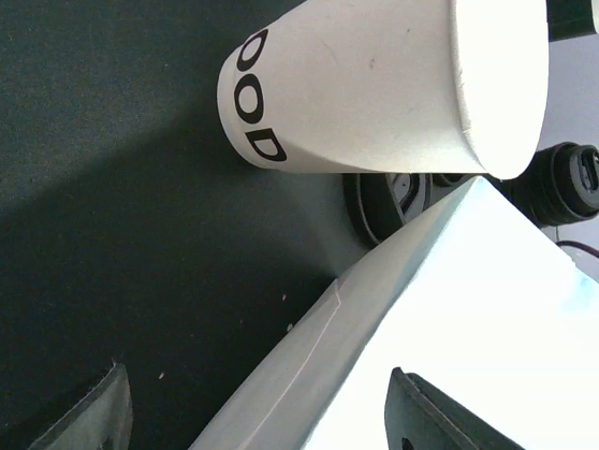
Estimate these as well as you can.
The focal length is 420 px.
- am I lined up on the cup to within 4 cm
Write 1 for yes and 0 for no.
- 0
